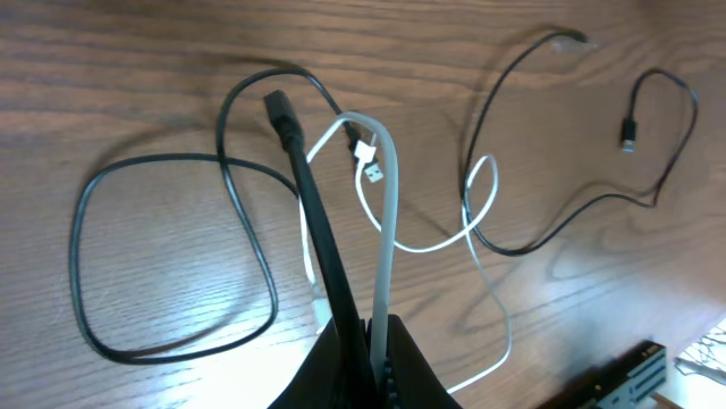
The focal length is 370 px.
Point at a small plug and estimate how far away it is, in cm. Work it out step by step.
Location: (629, 128)
Edges: (627, 151), (629, 117)
Size in the image = √((629 - 627)² + (151 - 117)²) = 34 px
Actual size ≈ 4.4 cm
Distance = focal length × actual size / size in the image = 370 × 4.4 / 34 = 47.9 cm
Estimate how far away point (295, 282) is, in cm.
29.0
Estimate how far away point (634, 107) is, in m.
0.487
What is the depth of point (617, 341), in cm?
51.8
